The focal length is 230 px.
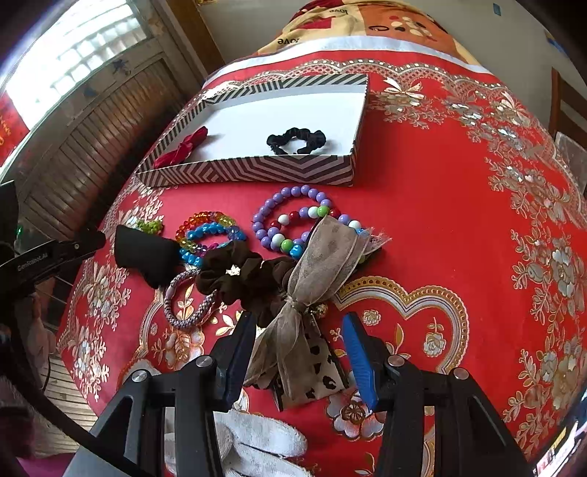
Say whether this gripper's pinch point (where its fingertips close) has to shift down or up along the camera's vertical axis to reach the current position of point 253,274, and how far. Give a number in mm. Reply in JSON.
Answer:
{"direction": "up", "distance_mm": 28}

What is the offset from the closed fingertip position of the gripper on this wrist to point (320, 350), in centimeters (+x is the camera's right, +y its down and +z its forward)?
(1.5, 2.1, 0.7)

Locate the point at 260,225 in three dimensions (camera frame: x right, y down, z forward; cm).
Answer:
(-3.0, -2.9, 18.9)

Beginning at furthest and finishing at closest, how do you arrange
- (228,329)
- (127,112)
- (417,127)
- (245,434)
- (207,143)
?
1. (127,112)
2. (207,143)
3. (417,127)
4. (228,329)
5. (245,434)

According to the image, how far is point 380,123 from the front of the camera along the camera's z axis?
0.753 feet

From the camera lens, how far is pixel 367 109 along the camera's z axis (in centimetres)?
25.1

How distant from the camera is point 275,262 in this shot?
15.3 centimetres

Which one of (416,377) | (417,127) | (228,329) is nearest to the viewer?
(416,377)

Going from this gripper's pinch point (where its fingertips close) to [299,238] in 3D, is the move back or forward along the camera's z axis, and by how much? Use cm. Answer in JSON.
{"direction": "forward", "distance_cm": 5.2}

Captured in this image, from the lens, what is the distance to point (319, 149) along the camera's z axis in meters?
0.225

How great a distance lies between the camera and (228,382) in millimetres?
69

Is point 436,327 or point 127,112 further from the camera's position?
point 127,112

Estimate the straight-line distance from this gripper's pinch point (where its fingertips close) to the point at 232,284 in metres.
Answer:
0.048

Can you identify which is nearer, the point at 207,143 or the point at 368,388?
the point at 368,388

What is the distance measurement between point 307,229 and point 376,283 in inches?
2.75

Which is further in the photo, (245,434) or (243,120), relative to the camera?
(243,120)

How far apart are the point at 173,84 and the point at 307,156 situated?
0.730 metres

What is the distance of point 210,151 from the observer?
29.1 cm

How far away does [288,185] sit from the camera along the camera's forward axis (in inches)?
8.31

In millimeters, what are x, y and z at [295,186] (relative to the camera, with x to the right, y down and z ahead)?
(0, -67, 198)

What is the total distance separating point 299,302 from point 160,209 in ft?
0.814

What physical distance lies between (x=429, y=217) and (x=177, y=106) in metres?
0.803

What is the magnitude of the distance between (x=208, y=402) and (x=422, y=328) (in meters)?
0.131

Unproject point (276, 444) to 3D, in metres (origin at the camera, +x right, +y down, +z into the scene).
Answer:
(-0.012, 0.117, 0.108)

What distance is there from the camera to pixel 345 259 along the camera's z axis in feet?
0.417

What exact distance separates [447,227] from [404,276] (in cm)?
6.0

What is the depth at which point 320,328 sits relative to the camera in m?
0.147
